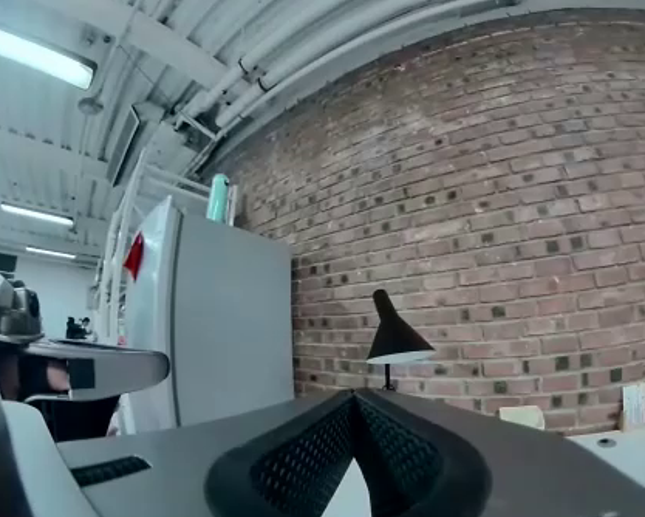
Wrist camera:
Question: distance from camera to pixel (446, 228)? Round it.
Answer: approx. 28 in

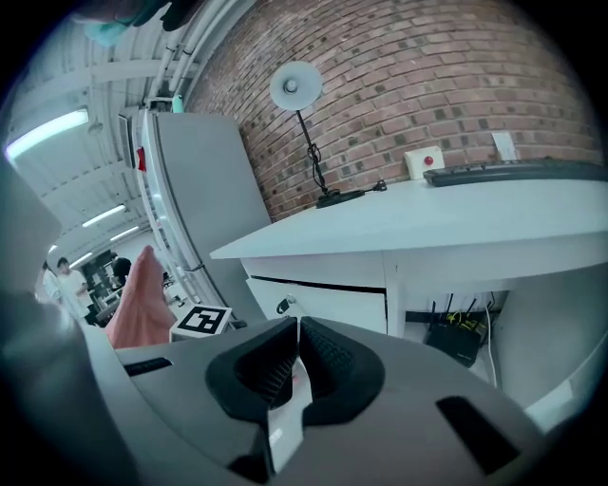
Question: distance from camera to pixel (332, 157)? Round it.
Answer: approx. 23 in

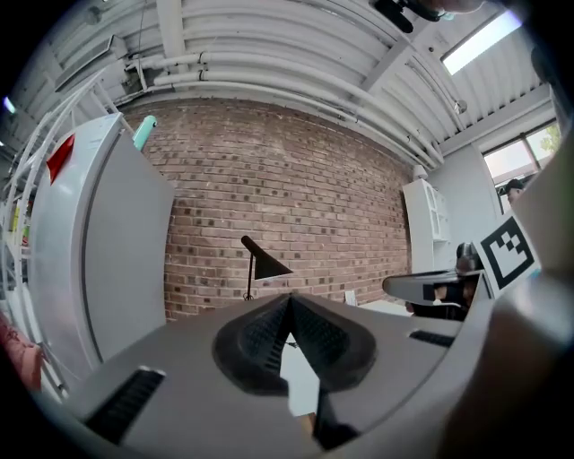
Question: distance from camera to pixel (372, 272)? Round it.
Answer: approx. 40 in

